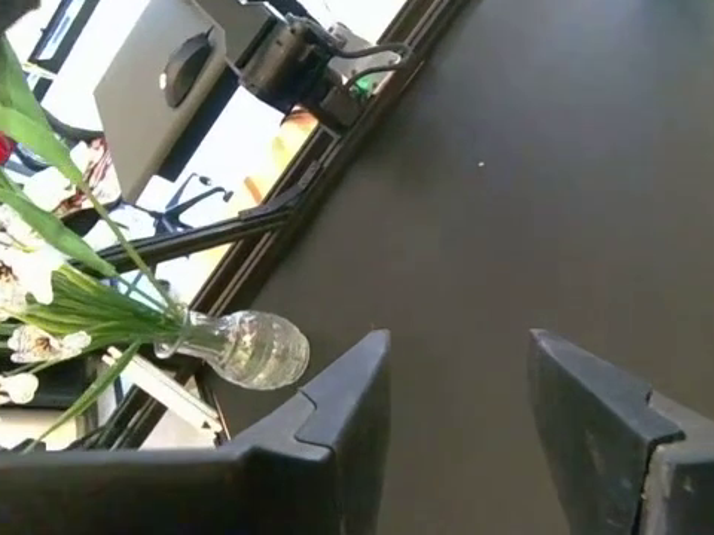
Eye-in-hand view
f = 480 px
- As seen from the camera, a string stretched from the gripper to the bloom at (36, 347) would run in which direction, left or right? Format: JSON
- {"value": "left"}
- If you stood beside the camera facing the same way as the lens, which side is the green leaf at (43, 222) on, left or right? Format: JSON
- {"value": "left"}
- For the bloom at (36, 347) to stay on its side of the gripper but get farther away, must it move left or right in the camera's view? Format: JSON
- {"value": "left"}
